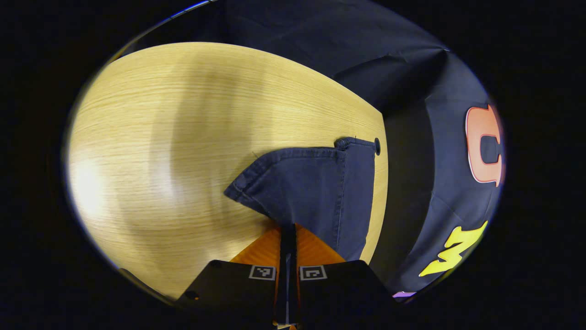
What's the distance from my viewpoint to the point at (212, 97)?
It's roughly 11.0 cm from the lens.
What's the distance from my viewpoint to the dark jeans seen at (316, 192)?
It's roughly 19.1 cm from the lens.
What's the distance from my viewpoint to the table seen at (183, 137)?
It's roughly 9.8 cm from the lens.
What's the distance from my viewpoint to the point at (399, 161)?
It's roughly 42.2 cm from the lens.
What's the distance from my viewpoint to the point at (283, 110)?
It's roughly 16.3 cm from the lens.
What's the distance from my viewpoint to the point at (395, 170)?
It's roughly 44.5 cm from the lens.
